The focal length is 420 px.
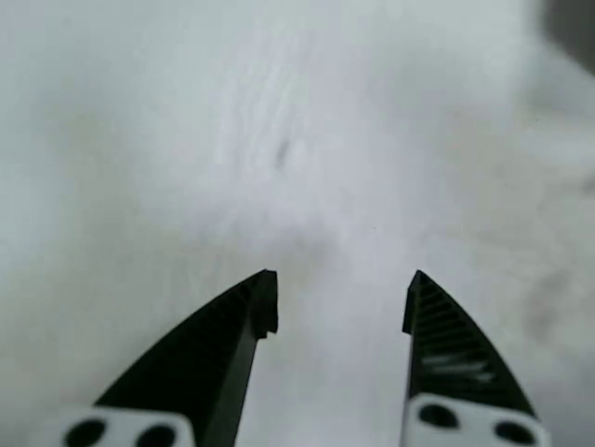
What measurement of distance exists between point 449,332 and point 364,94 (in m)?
0.11

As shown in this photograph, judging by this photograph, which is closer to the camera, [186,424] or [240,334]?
[186,424]

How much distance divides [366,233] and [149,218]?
89 mm

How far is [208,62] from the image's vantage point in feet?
0.62

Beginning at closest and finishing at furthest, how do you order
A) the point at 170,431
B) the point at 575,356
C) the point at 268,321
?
the point at 170,431 < the point at 268,321 < the point at 575,356

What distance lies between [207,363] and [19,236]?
13.1 centimetres

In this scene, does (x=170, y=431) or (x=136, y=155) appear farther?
(x=136, y=155)

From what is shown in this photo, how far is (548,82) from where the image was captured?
0.577 feet

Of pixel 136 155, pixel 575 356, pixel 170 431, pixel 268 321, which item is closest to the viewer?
pixel 170 431

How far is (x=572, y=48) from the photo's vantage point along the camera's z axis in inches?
7.05

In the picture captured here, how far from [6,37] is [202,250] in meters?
0.15

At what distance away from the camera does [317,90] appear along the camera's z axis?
0.18 m

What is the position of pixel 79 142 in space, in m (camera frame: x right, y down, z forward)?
(-0.096, -0.035, 0.184)

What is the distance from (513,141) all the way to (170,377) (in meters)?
0.15

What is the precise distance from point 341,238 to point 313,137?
45mm

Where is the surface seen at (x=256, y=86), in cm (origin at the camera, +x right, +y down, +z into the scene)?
(-1.9, -6.1, 18.5)

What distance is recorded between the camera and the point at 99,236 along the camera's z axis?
17.3 cm

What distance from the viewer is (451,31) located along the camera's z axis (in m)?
0.18

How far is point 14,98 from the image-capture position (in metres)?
0.19

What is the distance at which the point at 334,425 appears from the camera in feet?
0.49

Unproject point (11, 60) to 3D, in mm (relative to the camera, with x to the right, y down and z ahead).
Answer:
(-136, -78, 198)

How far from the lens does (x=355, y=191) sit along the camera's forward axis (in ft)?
0.56

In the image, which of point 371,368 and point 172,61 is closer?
point 371,368
